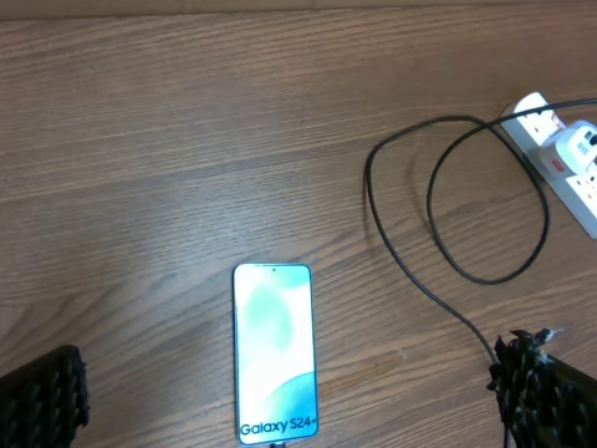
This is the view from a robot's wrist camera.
Moving straight along its axis, the tool tip reaches the level of the phone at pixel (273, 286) after 0.245m.
The off-center distance of the phone from the gripper centerline is 0.007m left.
